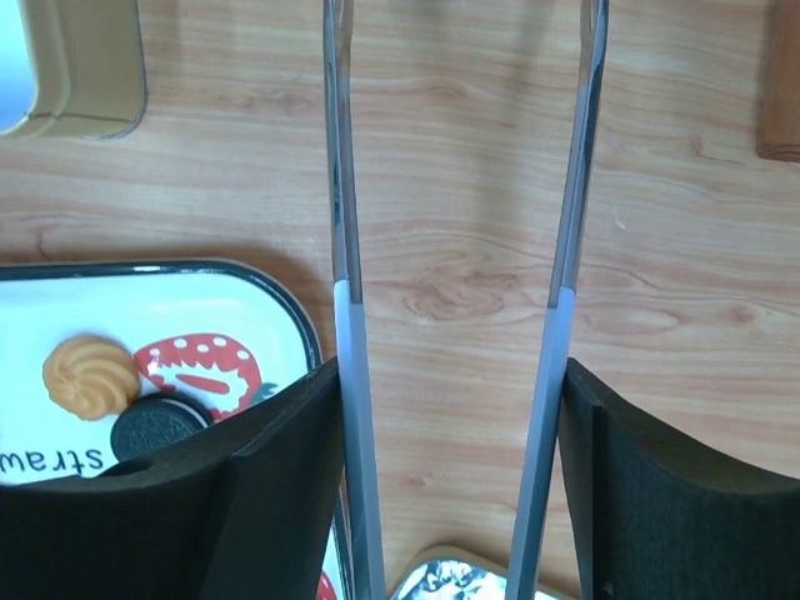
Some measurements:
Q: The golden cookie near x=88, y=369 would vanish from the frame earliest under a pan in which direction, left or right?
A: right
Q: From the viewpoint of someone looking back toward the camera, is the strawberry tray near x=213, y=328 on their right or left?
A: right
Q: If the image were cropped to keep only x < width / 2, would the golden cookie be cut out?
A: no
